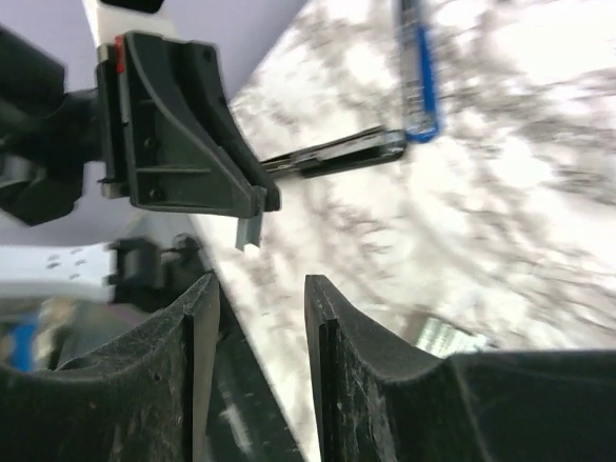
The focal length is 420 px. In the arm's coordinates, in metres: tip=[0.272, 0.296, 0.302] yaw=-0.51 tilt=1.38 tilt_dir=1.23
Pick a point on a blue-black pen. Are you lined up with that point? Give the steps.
Blue-black pen: pixel (416, 72)
Going straight down, the gripper lands at: (492, 357)
Offset right in the picture ≈ -0.004 m
Offset up in the picture ≈ 0.299 m
Picture right, in the arm's axes = (cos(yaw), sin(yaw)) = (cos(-0.51), sin(-0.51)) = (0.873, -0.488)
Picture up, in the arm's axes = (-sin(yaw), cos(yaw)) = (0.488, 0.873)
Move = offset right × picture right + offset up × picture up = -0.004 × (0.873, -0.488) + 0.299 × (0.488, 0.873) = (0.142, 0.263) m
Goal = tip + move = (0.272, 0.296) + (0.142, 0.263) = (0.414, 0.559) m
Length of the move = √(0.142² + 0.263²) = 0.299 m
Lined up (within 0.02 m)? 0.299 ≥ 0.02, so no
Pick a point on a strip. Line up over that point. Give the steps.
Strip: pixel (247, 232)
Going straight down, the gripper lands at: (492, 357)
Offset right in the picture ≈ -0.052 m
Offset up in the picture ≈ 0.050 m
Picture right, in the arm's axes = (cos(yaw), sin(yaw)) = (cos(-0.51), sin(-0.51)) = (0.873, -0.488)
Picture up, in the arm's axes = (-sin(yaw), cos(yaw)) = (0.488, 0.873)
Move = offset right × picture right + offset up × picture up = -0.052 × (0.873, -0.488) + 0.050 × (0.488, 0.873) = (-0.021, 0.069) m
Goal = tip + move = (0.272, 0.296) + (-0.021, 0.069) = (0.251, 0.365) m
Length of the move = √((-0.021)² + 0.069²) = 0.072 m
Lined up to begin with (within 0.02 m)? 0.072 ≥ 0.02, so no
